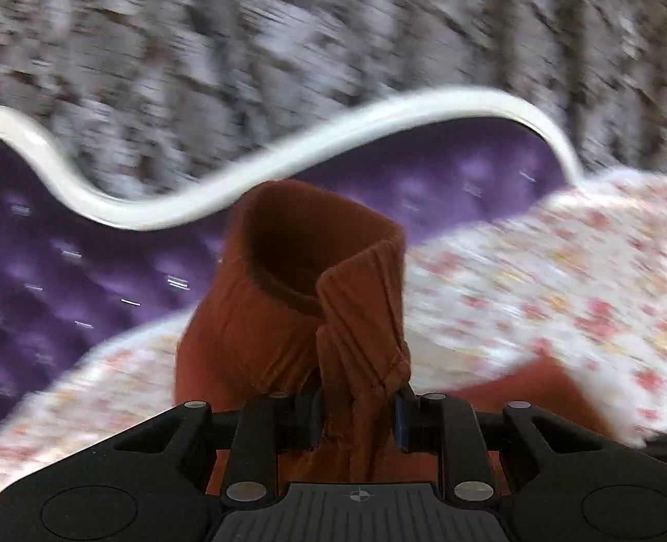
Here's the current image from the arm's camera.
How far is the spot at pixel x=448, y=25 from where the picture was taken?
It's about 50.1cm away.
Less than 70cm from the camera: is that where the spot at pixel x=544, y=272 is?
Yes.
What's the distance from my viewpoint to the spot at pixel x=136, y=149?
Roughly 57.6cm from the viewpoint.
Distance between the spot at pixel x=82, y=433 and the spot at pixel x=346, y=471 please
Roughly 45.2cm.
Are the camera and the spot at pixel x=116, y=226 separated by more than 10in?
Yes.
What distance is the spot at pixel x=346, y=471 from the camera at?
13.0cm, roughly.
